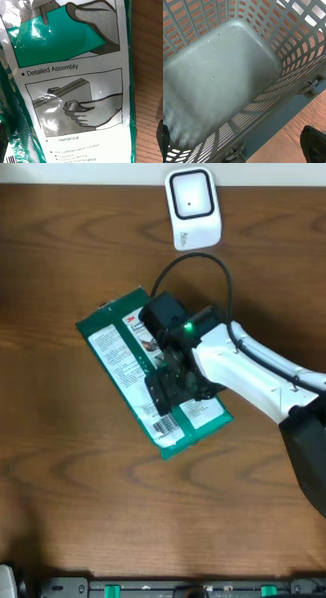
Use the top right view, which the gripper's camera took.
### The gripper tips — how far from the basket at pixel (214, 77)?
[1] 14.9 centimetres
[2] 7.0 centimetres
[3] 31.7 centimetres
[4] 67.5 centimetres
[3]

